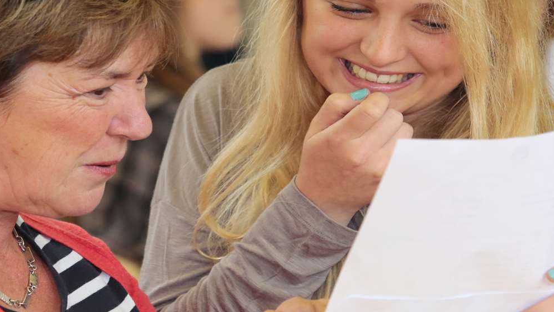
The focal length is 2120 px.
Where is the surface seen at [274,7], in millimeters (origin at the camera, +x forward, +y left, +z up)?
(3342, 4, 234)

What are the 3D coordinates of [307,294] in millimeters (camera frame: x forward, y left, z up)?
(2914, -42, -191)

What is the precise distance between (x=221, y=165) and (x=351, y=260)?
1221mm

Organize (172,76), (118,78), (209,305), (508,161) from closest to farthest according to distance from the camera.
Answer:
(508,161)
(118,78)
(209,305)
(172,76)

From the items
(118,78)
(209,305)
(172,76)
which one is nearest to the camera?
(118,78)

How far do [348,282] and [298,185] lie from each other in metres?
0.70

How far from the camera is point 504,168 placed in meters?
2.09

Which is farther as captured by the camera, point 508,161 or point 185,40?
point 185,40

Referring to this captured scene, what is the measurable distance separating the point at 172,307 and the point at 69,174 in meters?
0.67

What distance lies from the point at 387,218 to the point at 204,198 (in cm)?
123

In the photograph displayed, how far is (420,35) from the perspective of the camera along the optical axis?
2964 millimetres

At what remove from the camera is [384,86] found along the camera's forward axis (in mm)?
3031

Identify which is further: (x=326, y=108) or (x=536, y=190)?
(x=326, y=108)

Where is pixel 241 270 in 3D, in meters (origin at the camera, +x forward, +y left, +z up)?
(2.85, 0.05, -0.15)

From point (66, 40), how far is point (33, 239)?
0.57m

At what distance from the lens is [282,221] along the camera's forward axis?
2814mm

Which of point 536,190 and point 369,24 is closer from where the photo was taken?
point 536,190

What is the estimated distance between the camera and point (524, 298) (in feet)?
7.55

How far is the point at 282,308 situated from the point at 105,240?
2347 millimetres

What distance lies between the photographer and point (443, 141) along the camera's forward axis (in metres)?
1.96

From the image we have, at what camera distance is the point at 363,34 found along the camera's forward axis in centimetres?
298

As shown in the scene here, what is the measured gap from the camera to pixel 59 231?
2.94 m

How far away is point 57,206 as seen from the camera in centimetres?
250
